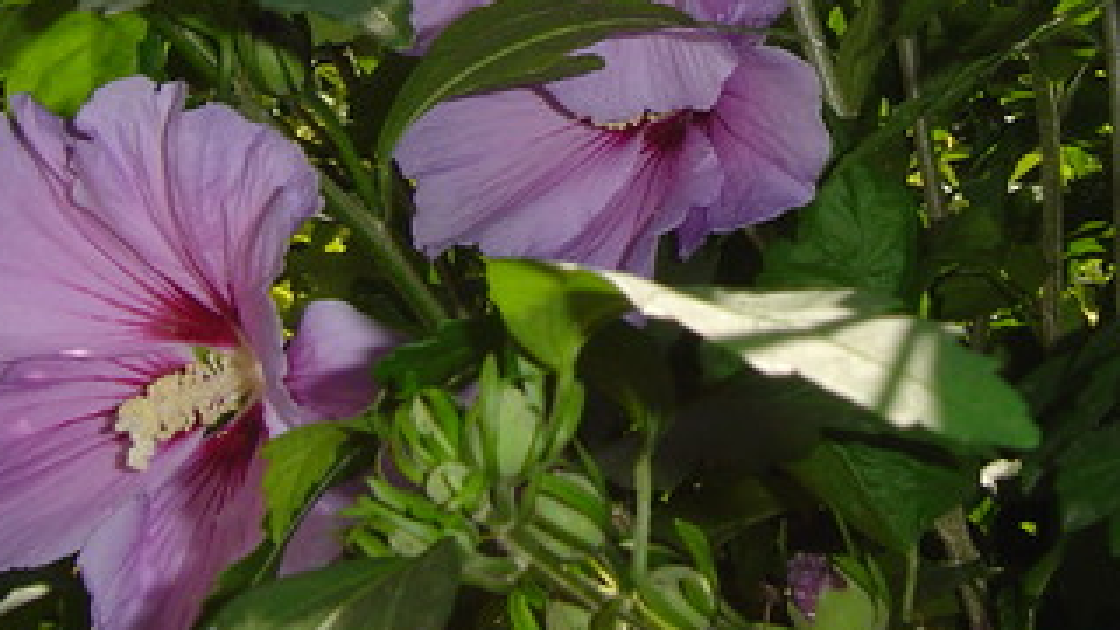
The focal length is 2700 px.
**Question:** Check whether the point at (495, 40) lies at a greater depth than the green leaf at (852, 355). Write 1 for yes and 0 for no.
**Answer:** 1

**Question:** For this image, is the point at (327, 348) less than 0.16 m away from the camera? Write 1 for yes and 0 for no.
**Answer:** 0

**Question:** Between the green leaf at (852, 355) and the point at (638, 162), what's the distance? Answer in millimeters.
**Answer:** ~134 mm.

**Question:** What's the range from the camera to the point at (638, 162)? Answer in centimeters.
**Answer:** ~43.6 cm.

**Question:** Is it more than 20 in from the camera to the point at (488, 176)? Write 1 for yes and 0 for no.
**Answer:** 0

